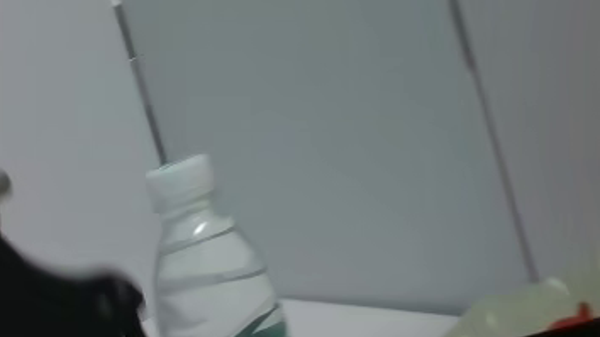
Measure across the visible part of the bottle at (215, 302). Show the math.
True size ≈ 5.6 cm
Edge pixels: (157, 318), (271, 287)
Apparent size = √((271 − 157)² + (318 − 287)²) = 118 px
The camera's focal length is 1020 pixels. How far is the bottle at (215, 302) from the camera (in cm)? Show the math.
Distance = focal length × true size ÷ apparent size = 1020 × 5.6 ÷ 118 = 48.4 cm
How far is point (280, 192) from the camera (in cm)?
82.8
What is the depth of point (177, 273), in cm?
48.7
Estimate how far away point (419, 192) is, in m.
0.70
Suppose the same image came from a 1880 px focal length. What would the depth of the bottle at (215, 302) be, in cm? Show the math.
Distance = focal length × true size ÷ apparent size = 1880 × 5.6 ÷ 118 = 89.2 cm
